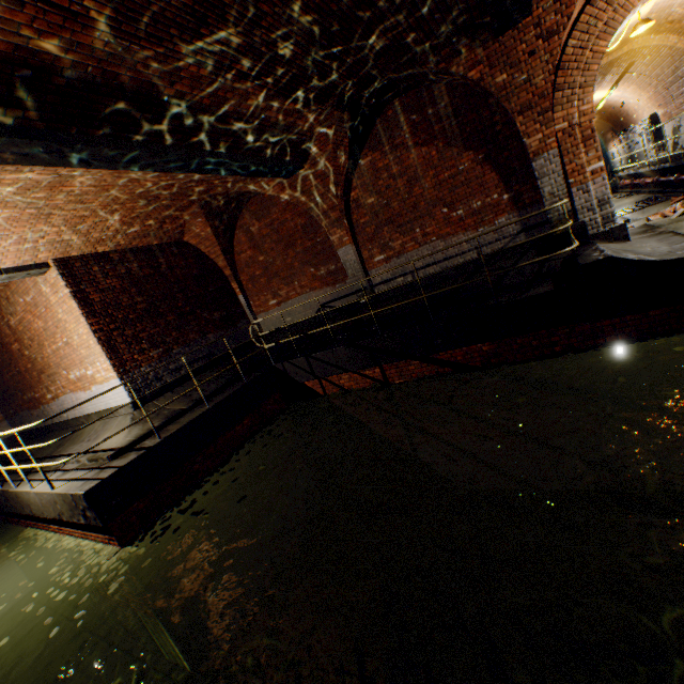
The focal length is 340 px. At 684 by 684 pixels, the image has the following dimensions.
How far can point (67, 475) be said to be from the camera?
23.1ft

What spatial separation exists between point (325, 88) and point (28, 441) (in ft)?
49.8

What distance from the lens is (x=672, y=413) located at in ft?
19.0

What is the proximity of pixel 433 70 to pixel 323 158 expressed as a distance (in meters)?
2.85

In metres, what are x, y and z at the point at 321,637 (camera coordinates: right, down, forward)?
(-0.43, 6.05, 7.00)

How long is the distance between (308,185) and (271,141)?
2099 mm

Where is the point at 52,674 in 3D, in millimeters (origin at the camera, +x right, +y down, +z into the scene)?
(-7297, 8404, 8633)

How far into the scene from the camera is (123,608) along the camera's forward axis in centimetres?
734

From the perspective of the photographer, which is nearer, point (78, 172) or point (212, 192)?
point (78, 172)

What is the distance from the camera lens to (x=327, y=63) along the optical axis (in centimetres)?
551

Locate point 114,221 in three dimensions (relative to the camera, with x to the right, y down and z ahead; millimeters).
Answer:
(-5305, -2808, 7988)

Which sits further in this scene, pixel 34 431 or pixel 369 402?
pixel 34 431

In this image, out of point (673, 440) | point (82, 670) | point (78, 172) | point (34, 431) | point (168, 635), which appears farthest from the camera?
point (34, 431)

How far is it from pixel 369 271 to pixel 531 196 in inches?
167

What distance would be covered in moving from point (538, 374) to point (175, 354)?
9119 mm

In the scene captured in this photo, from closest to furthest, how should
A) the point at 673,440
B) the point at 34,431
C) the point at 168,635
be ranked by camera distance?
the point at 673,440, the point at 168,635, the point at 34,431

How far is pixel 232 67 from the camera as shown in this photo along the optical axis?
466 centimetres

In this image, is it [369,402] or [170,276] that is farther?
[170,276]

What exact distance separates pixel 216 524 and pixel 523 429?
676 cm

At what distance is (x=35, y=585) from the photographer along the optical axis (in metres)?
11.6

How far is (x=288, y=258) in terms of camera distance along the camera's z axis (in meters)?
10.9

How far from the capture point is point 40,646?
9.77 metres

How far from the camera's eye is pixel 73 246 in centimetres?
794
